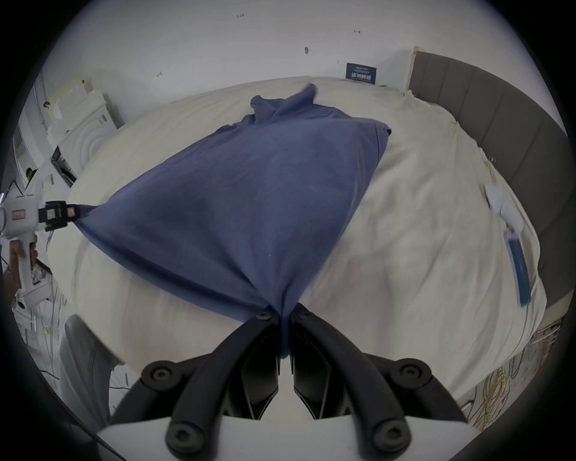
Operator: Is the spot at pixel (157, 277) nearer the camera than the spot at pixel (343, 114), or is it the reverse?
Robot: The spot at pixel (157, 277).
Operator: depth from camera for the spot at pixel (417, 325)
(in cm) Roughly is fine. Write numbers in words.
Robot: Eleven centimetres.
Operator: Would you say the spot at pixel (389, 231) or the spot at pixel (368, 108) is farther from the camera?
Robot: The spot at pixel (368, 108).
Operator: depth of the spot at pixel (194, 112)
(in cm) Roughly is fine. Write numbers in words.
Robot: Forty-three centimetres.
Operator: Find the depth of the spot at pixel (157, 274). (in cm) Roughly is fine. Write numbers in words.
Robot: Sixteen centimetres.
